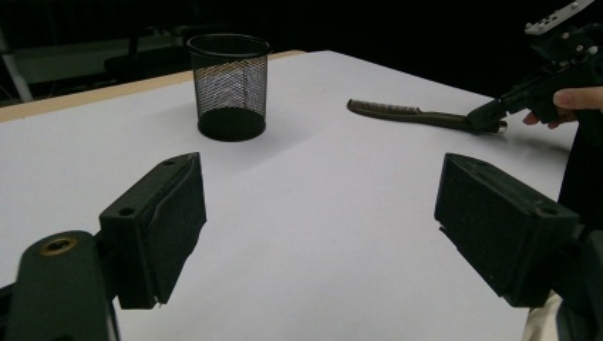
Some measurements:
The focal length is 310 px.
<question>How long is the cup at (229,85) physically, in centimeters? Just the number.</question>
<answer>12.9</answer>
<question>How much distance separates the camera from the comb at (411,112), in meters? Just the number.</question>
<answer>0.441</answer>
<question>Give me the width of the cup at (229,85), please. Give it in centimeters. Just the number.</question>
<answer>7.6</answer>
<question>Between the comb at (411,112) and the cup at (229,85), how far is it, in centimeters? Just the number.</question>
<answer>26.2</answer>
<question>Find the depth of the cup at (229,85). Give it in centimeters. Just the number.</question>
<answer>31.9</answer>
